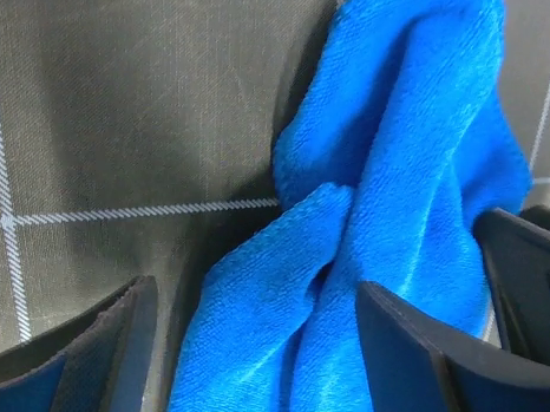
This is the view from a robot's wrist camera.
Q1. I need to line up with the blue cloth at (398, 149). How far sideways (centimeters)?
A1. I'd say 4.6 cm right.

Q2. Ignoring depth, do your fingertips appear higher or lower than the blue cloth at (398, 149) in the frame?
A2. In the frame, the fingertips appear lower than the blue cloth at (398, 149).

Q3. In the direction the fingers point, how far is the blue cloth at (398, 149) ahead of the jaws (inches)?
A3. 1.3 in in the pointing direction.

